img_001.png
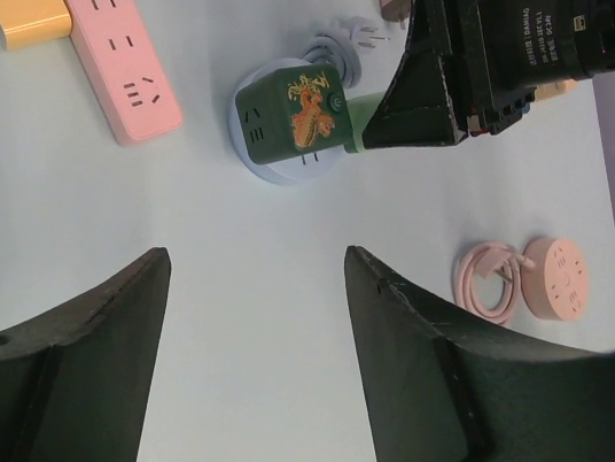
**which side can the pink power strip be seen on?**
left

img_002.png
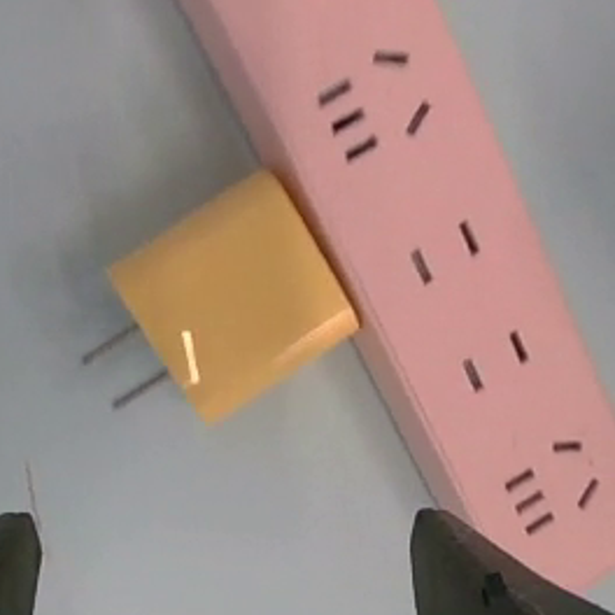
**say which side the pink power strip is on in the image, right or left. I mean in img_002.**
right

